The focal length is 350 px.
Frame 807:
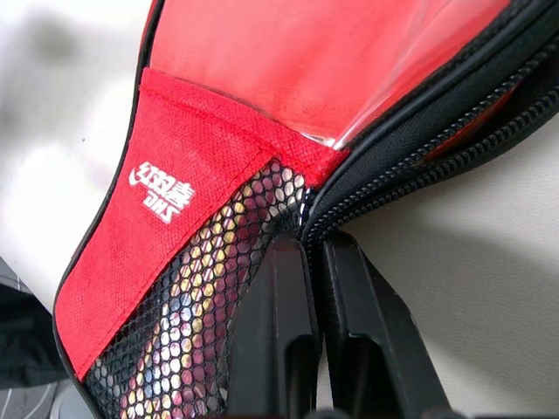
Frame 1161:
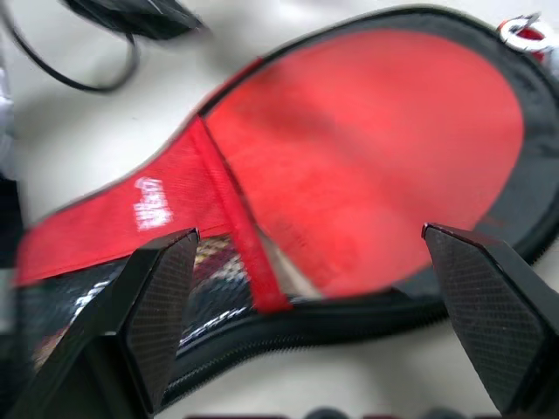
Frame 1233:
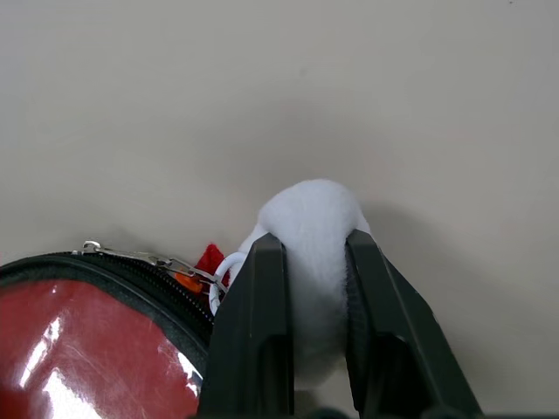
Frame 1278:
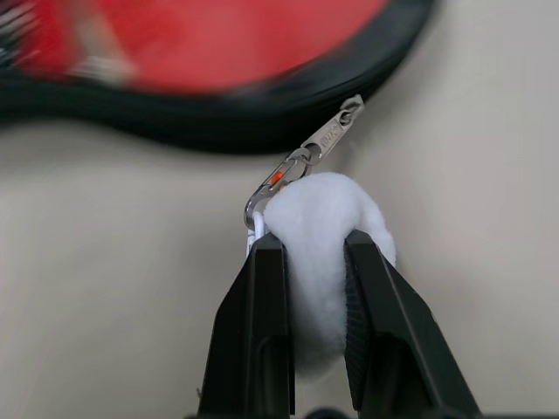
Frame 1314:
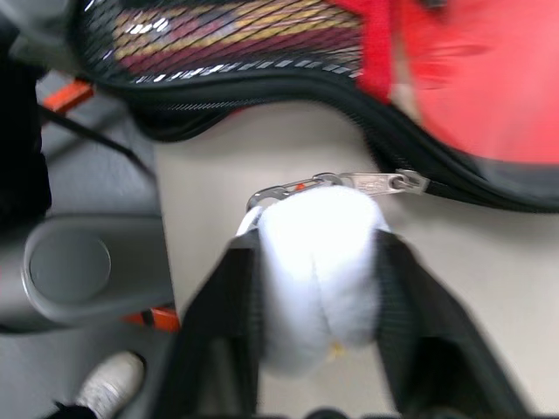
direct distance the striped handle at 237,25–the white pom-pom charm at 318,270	10.0 cm
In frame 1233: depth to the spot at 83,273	14.0 cm
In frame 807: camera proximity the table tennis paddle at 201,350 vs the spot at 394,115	the spot at 394,115
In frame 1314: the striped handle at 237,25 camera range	12.9 cm
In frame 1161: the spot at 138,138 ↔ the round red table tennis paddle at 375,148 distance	15.9 cm
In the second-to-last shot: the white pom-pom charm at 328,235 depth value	7.8 cm
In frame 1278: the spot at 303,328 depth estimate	7.4 cm
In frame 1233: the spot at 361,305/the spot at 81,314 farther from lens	the spot at 81,314
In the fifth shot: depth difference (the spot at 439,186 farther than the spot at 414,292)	5.4 cm
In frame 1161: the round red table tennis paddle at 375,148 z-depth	17.5 cm
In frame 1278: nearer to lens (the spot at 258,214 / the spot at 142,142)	the spot at 258,214
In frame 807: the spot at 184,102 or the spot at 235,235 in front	the spot at 235,235
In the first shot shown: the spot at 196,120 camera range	11.9 cm
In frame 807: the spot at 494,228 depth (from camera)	9.3 cm
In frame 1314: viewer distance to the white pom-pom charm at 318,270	7.8 cm
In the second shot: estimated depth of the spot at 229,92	22.1 cm
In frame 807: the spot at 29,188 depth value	21.3 cm
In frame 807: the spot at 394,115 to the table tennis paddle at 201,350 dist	8.3 cm
